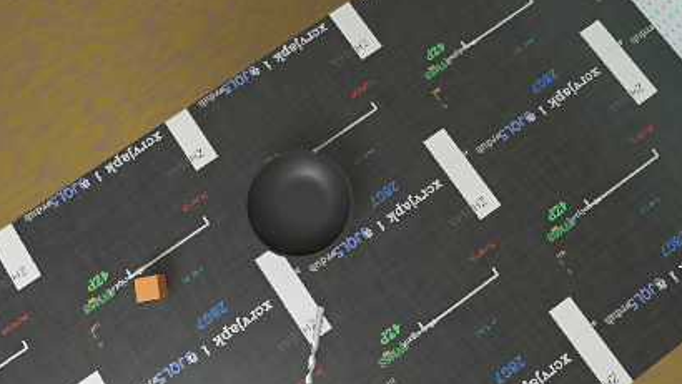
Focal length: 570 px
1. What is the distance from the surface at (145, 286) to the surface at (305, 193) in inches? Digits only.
8
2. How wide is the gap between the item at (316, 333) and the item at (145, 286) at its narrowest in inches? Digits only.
7
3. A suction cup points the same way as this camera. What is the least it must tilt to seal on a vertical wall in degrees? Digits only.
83
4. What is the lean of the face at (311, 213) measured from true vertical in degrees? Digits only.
90
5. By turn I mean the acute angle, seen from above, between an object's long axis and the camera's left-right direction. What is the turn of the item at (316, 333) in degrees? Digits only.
81
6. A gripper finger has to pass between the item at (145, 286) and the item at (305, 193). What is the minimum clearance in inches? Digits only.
4
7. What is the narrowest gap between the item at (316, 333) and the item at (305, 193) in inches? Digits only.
2
